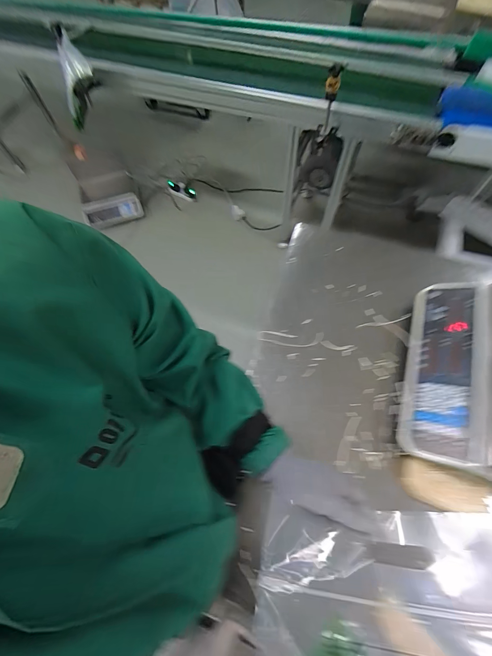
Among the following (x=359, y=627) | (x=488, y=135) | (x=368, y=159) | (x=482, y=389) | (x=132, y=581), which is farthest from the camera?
(x=368, y=159)

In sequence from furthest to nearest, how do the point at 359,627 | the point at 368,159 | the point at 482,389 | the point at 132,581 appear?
the point at 368,159
the point at 482,389
the point at 359,627
the point at 132,581

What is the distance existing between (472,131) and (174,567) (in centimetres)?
131.7

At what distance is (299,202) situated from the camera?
179.1cm

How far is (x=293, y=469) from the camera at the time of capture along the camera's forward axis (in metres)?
0.35

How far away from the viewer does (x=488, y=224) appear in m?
1.34

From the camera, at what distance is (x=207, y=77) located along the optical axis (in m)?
1.05

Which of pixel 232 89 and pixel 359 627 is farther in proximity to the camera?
pixel 232 89

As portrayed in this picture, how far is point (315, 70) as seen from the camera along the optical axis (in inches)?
38.01

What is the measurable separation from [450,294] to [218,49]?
115.1 cm

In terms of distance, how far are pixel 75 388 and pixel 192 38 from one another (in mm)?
1366

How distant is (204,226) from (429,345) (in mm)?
1463

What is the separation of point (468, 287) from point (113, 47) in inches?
58.02

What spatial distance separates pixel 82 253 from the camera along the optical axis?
20.7cm

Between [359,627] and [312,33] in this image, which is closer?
[359,627]

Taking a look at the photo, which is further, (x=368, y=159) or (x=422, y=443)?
(x=368, y=159)

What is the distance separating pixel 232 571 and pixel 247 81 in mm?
1485

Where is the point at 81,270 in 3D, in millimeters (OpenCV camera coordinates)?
(-115, -40, 201)

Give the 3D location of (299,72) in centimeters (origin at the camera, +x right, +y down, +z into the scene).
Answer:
(18.5, -88.4, 99.7)

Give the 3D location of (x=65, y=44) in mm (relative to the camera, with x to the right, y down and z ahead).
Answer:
(-630, -987, 1004)

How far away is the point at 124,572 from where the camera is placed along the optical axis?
0.711 feet

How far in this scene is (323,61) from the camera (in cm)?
93.1

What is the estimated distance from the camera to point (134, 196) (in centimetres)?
163.1
